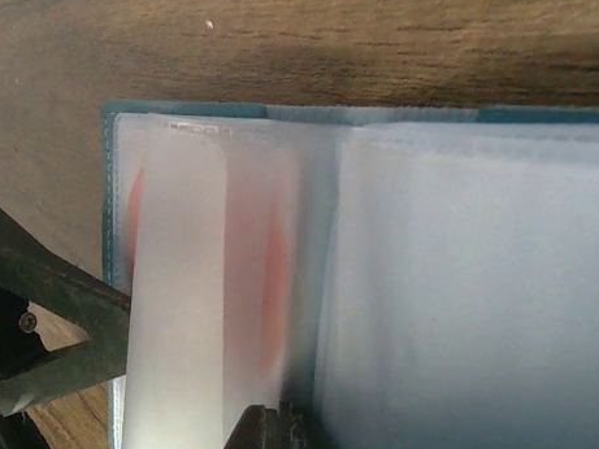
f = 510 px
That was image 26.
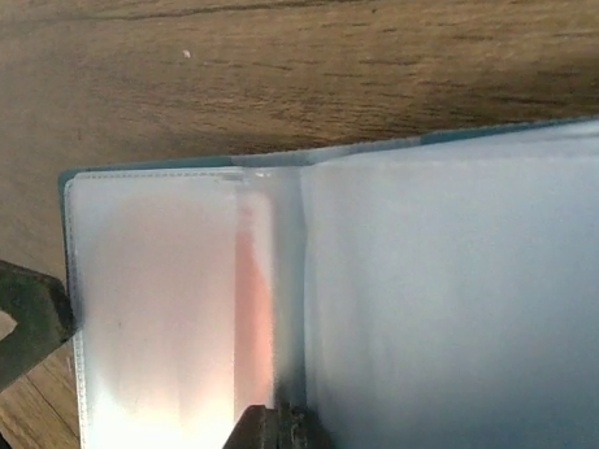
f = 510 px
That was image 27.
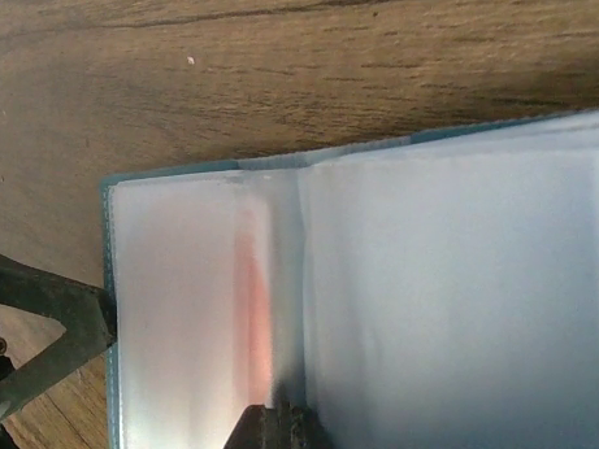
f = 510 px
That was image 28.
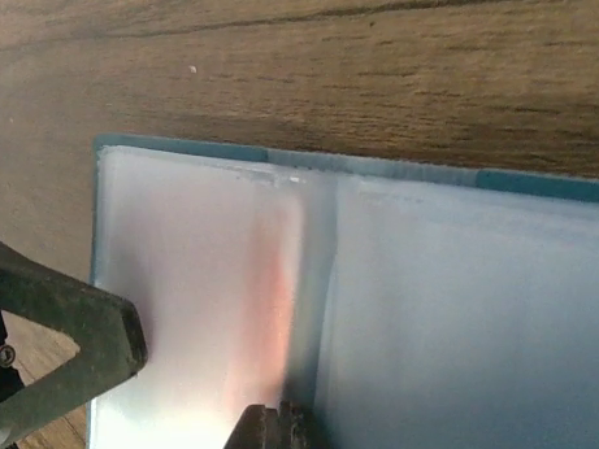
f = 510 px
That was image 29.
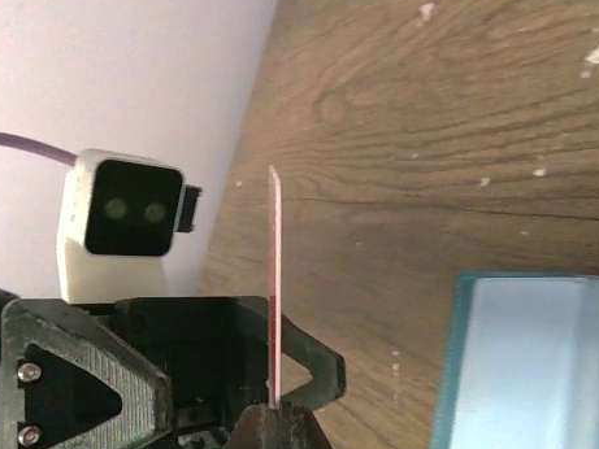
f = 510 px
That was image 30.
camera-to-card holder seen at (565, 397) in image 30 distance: 0.193 metres.
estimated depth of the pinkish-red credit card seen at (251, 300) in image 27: 0.095 metres.
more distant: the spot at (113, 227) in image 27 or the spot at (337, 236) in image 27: The spot at (113, 227) in image 27.
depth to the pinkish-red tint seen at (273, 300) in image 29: 0.096 metres.
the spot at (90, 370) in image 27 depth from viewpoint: 0.128 metres.
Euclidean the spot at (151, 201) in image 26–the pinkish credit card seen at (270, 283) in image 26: 0.043 metres.
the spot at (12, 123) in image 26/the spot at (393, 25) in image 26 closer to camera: The spot at (393, 25) in image 26.
